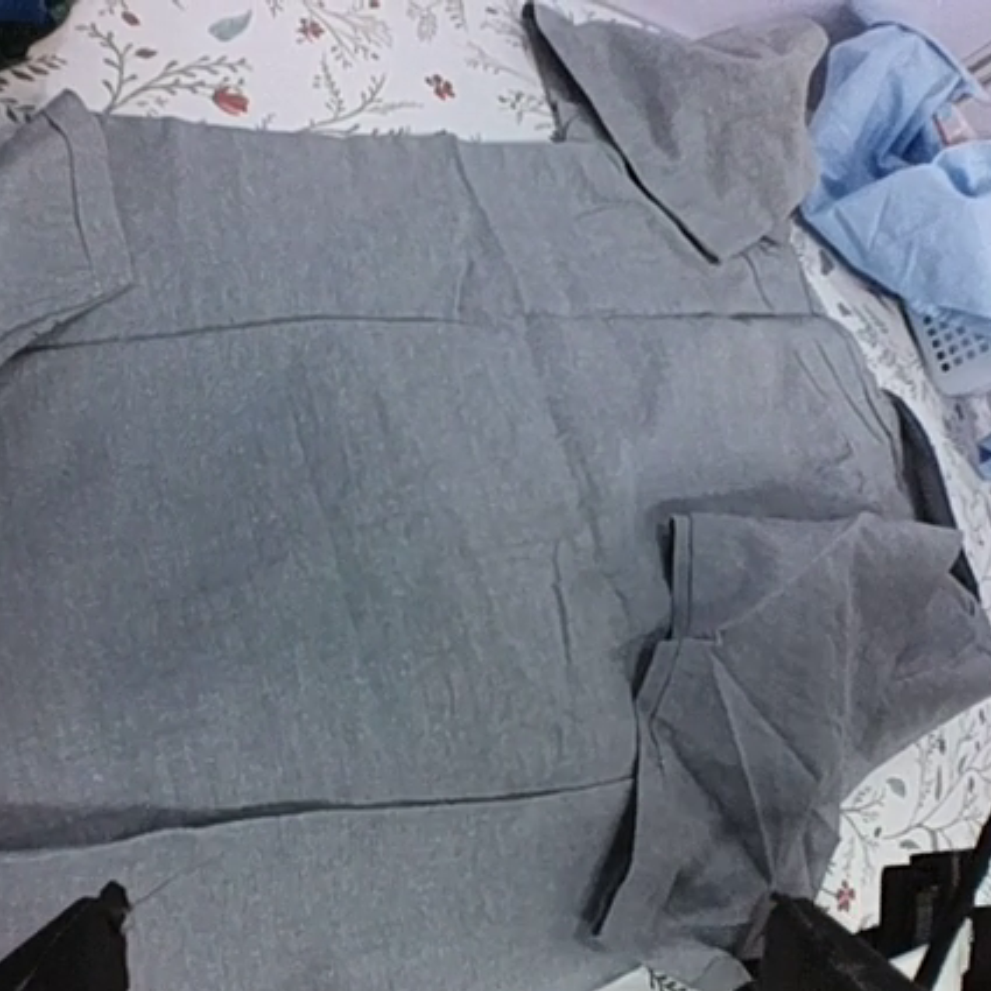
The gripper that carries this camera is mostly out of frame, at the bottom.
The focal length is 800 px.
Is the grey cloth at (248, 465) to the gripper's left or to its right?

left

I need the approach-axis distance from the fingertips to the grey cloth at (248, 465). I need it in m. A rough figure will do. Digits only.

0.17

